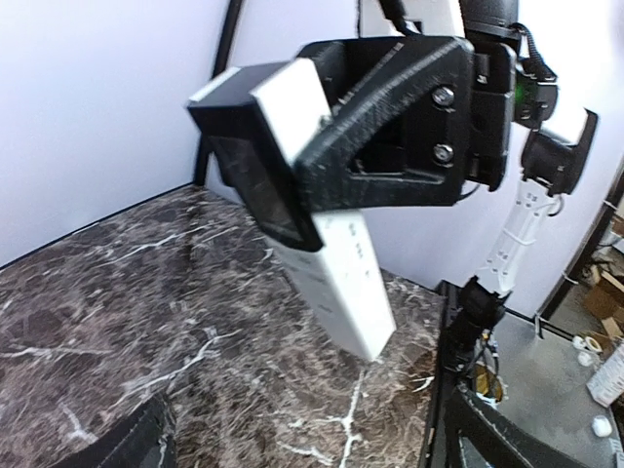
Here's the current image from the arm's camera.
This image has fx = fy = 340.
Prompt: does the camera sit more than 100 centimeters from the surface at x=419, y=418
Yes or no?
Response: no

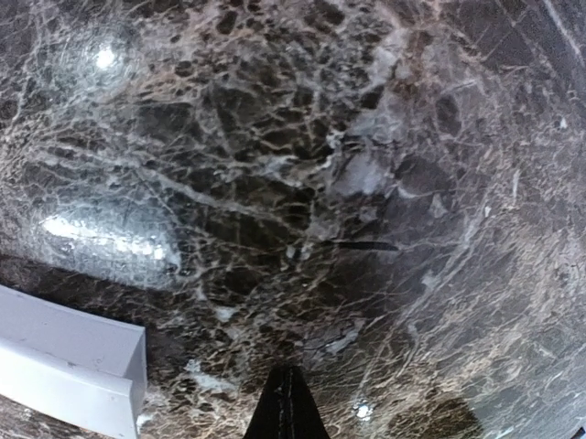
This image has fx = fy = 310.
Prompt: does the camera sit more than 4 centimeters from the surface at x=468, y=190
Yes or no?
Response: yes

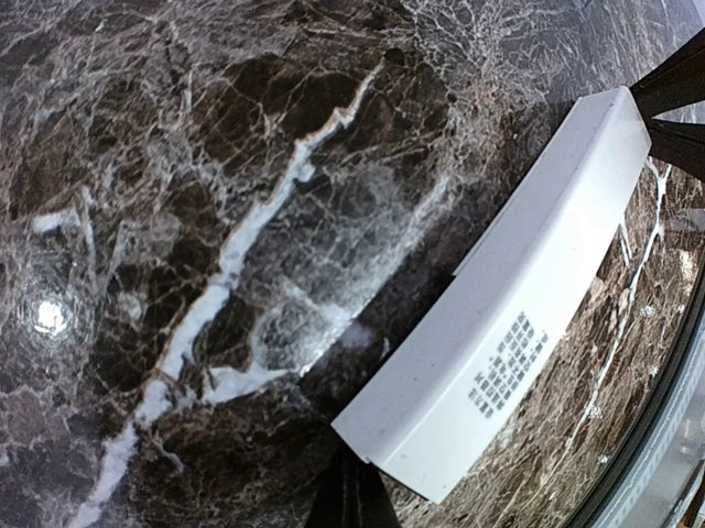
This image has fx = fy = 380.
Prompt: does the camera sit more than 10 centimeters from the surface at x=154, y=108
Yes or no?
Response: no

